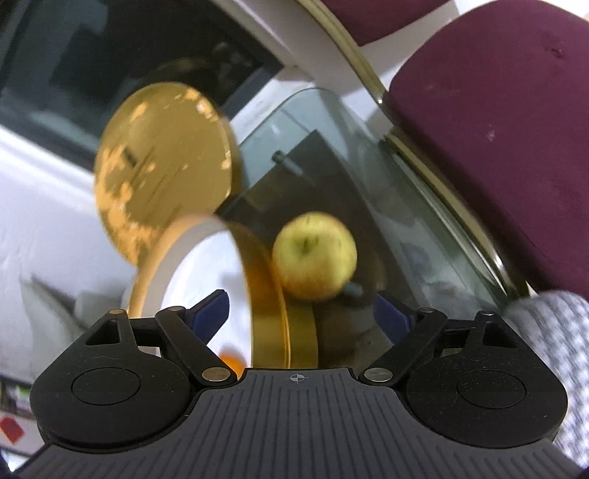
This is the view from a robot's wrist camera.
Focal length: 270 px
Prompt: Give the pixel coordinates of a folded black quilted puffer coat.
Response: I can't tell, because I don't see any folded black quilted puffer coat.

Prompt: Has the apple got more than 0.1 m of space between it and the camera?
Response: Yes.

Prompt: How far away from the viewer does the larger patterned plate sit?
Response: There isn't a larger patterned plate in this view.

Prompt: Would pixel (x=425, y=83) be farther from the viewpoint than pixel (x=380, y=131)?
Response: No.

